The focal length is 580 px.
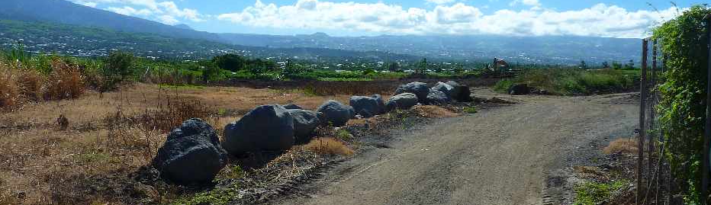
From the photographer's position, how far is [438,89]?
1987 centimetres

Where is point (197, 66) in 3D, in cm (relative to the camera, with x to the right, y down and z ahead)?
(-1212, -275, 4446)

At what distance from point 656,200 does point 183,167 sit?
17.8 ft

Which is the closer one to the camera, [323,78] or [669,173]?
[669,173]

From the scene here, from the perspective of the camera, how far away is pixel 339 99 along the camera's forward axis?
19.6 meters

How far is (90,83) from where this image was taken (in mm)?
18031

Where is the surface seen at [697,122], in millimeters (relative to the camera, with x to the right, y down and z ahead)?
(2453, 142, 4130)

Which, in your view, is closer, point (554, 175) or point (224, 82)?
point (554, 175)

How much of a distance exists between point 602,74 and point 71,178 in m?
29.5

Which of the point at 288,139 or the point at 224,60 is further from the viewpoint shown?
the point at 224,60

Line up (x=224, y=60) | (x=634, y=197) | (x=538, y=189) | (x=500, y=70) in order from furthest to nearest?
(x=224, y=60), (x=500, y=70), (x=538, y=189), (x=634, y=197)

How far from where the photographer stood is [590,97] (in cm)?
2495

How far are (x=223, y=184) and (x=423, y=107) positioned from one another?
9.74 m

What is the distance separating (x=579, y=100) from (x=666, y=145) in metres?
19.0

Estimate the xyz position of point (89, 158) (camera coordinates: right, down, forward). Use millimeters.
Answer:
(-3679, 771, 8049)

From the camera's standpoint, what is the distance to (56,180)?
6.80m

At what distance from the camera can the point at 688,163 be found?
4.29 meters

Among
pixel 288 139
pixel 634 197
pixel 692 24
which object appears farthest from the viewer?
pixel 288 139

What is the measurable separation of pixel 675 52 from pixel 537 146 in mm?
6983

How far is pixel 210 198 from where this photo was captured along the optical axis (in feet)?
23.2

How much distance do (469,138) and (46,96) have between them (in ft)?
34.2

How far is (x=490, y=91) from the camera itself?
28.1 meters

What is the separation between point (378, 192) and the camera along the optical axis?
7601mm
